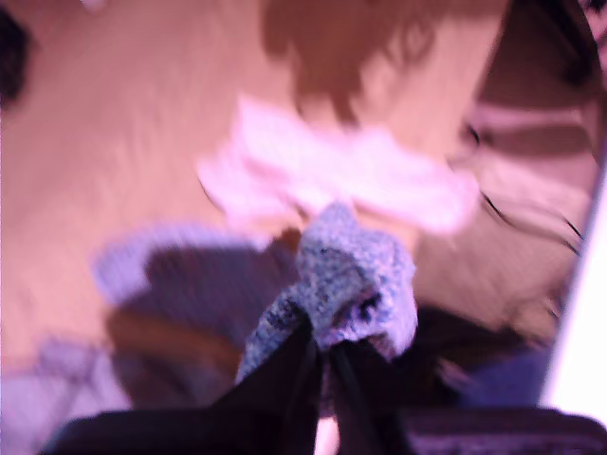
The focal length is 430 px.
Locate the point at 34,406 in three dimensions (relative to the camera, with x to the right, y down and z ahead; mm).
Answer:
(-203, 128, 316)

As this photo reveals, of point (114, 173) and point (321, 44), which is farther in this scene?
point (321, 44)

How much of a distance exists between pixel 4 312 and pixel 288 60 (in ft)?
1.142

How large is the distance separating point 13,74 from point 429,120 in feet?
1.357

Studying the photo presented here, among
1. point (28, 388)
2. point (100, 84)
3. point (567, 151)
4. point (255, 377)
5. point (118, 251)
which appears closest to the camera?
point (255, 377)

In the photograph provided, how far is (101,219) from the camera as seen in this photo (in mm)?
379

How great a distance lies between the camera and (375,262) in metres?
0.111

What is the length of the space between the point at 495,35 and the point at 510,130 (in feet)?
3.261

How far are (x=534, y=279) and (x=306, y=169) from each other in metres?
1.033

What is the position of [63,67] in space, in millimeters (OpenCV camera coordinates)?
(-247, -165, 431)

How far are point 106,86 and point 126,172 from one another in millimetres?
100

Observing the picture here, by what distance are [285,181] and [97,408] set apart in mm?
239

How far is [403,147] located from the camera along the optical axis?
42.3cm

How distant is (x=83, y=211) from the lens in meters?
0.381

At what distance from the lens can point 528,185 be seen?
130.7 centimetres

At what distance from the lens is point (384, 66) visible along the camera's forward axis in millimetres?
455

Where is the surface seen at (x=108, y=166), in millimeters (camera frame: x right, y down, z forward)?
(-186, -61, 397)

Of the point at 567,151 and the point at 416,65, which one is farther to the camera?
the point at 567,151

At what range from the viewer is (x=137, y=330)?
0.349 m

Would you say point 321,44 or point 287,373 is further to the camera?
point 321,44

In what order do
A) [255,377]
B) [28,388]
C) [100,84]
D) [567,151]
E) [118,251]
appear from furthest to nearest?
[567,151]
[100,84]
[118,251]
[28,388]
[255,377]

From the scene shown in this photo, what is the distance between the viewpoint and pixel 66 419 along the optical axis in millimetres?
318

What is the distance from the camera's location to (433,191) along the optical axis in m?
0.393
